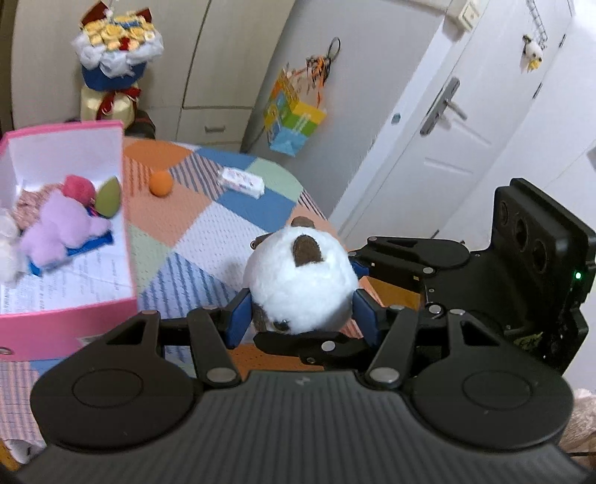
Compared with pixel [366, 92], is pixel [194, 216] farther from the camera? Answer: no
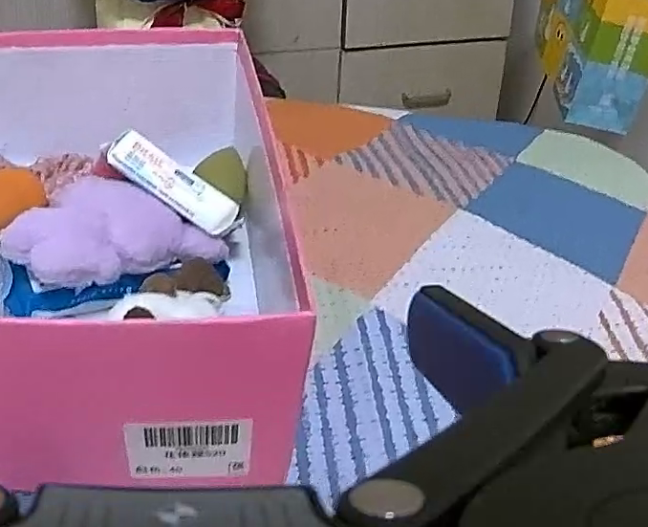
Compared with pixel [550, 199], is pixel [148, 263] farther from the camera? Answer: no
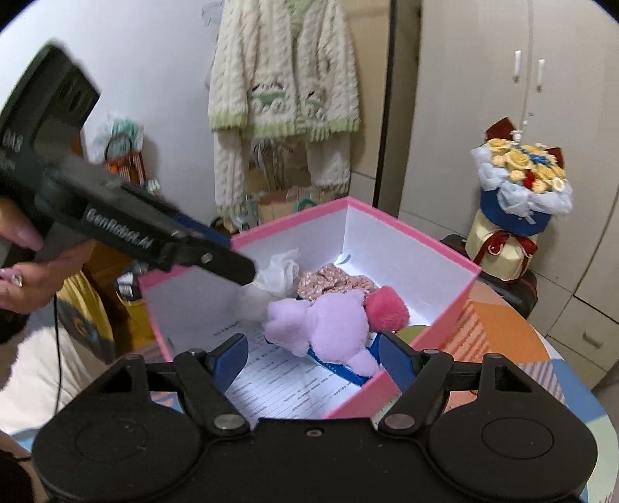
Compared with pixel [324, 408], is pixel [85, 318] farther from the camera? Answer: yes
